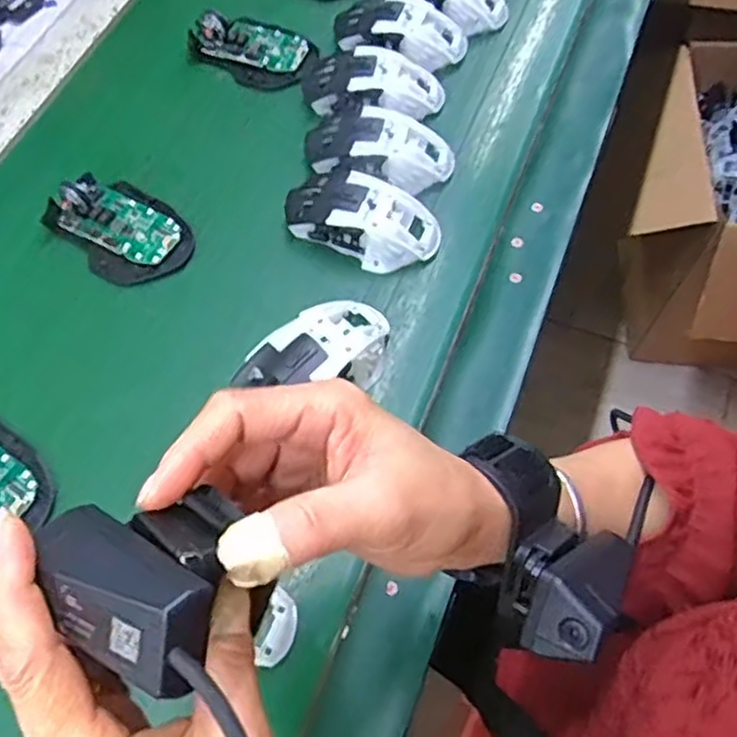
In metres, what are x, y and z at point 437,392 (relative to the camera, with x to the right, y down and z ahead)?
(0.047, 0.017, 0.487)

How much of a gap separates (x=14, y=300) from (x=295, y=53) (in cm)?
31.3

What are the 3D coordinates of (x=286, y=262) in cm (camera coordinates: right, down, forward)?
(-6.1, -7.8, 53.1)

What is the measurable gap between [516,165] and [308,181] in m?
0.168

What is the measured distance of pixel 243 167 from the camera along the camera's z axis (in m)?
0.574

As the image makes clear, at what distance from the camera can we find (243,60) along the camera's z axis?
2.043 ft

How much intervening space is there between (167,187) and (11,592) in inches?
16.63

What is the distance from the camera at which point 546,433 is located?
1.217m

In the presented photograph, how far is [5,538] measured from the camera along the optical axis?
21.3 centimetres

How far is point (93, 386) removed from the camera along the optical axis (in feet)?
1.589

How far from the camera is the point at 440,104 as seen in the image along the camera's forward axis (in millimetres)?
594

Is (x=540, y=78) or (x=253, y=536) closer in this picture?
(x=253, y=536)

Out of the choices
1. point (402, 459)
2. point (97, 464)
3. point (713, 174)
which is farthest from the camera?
point (713, 174)

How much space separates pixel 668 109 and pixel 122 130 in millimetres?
840

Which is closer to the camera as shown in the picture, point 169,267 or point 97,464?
point 97,464

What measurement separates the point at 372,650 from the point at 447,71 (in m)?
0.467

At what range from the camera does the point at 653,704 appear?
29.5cm

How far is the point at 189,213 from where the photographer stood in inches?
21.84

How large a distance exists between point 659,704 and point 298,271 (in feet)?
1.179

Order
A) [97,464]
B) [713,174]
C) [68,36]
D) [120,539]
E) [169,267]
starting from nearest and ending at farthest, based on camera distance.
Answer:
[120,539] < [97,464] < [169,267] < [68,36] < [713,174]

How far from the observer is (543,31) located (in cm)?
64.4

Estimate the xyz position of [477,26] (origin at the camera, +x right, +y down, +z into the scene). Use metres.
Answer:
(0.096, -0.302, 0.633)

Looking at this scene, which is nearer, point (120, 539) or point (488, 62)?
point (120, 539)
